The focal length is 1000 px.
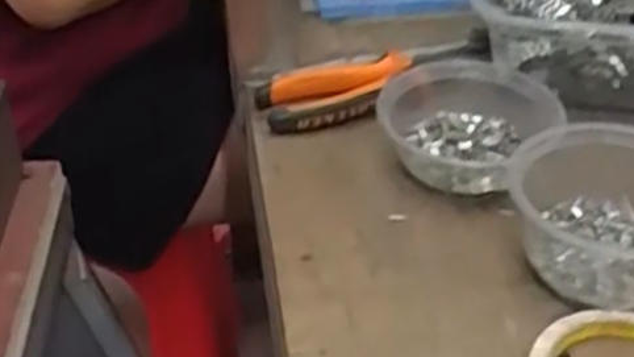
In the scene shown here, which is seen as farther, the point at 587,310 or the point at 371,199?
the point at 371,199

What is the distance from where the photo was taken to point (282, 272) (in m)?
0.573

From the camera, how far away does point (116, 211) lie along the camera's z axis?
97.4 centimetres

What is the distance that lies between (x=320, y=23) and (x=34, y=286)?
0.324 meters

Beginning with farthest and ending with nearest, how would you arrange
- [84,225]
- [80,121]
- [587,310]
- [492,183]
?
[84,225] > [80,121] > [492,183] > [587,310]

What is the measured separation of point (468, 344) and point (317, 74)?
0.251 meters

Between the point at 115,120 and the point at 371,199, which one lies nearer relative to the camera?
the point at 371,199

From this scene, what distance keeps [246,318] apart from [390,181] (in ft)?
3.258

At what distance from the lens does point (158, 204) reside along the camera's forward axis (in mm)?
979

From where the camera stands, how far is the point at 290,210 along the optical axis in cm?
61.4

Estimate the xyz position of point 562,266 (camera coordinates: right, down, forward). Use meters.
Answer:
(0.136, 0.049, 0.565)

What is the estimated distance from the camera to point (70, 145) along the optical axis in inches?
35.49

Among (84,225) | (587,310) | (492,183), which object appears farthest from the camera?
(84,225)

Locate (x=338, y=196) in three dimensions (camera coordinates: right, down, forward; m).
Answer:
(0.013, 0.011, 0.630)

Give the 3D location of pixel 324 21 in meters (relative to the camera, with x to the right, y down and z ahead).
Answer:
(0.006, -0.130, 0.823)

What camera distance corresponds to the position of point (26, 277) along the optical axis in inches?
24.72

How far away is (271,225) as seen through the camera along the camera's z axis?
1.963ft

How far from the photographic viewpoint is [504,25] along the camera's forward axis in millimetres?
694

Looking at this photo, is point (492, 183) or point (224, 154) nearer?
point (492, 183)

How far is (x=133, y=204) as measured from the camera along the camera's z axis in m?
0.974

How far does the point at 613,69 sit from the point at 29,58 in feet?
1.652

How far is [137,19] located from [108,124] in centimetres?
11.5

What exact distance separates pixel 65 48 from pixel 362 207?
39.5cm
